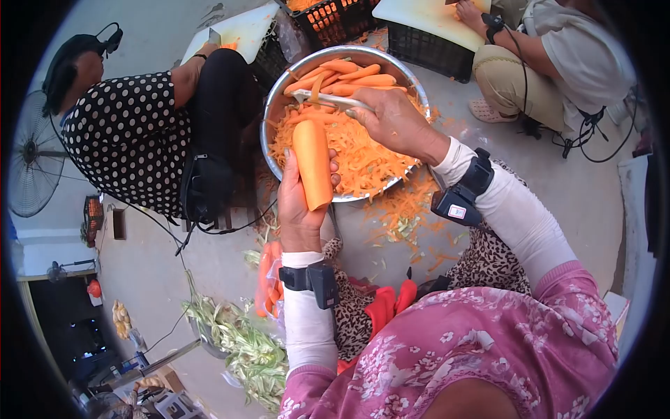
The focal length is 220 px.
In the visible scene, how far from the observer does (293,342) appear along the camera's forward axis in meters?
0.28

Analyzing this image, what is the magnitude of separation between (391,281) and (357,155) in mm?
452

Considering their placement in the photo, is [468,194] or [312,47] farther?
[312,47]

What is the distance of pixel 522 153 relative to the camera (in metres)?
0.55

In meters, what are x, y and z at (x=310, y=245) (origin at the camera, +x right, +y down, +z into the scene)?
(-0.037, 0.059, 0.304)

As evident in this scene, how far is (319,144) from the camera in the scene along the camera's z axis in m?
0.28

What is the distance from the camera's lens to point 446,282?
1.482 feet

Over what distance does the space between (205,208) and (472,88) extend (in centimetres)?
103.5

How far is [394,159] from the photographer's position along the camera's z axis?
582mm

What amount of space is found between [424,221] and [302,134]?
0.57 metres

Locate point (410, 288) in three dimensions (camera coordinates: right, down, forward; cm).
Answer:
(18.2, 20.7, 47.6)

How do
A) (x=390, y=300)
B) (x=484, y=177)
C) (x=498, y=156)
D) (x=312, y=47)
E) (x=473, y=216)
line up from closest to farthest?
1. (x=484, y=177)
2. (x=473, y=216)
3. (x=390, y=300)
4. (x=498, y=156)
5. (x=312, y=47)

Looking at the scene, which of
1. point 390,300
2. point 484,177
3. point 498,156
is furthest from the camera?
point 498,156

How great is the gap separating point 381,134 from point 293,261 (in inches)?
8.32

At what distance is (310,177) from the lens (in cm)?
28.0

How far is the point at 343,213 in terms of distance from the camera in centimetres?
76.3

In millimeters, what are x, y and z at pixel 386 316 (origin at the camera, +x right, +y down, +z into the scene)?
(105, 235, 396)

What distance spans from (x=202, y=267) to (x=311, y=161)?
1014 mm

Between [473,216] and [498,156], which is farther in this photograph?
[498,156]

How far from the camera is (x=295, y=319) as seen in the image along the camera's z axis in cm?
29.1

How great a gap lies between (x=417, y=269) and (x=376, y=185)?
347mm

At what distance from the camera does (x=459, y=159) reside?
21.2cm

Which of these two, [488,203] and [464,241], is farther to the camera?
[464,241]
